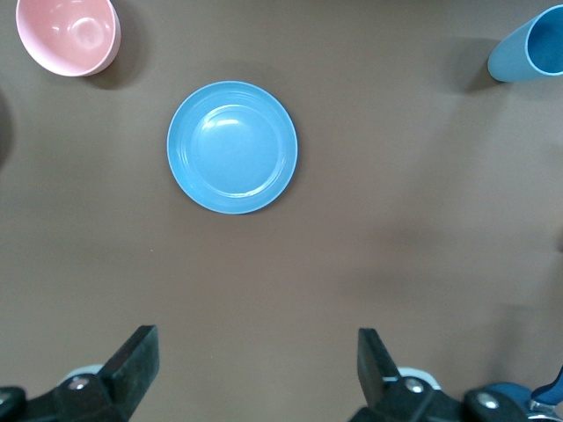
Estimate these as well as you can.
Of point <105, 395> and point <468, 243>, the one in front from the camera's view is point <105, 395>.
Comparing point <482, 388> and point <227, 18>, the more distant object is point <482, 388>.
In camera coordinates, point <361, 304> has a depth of 0.583 m.
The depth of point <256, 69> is 0.516 m.
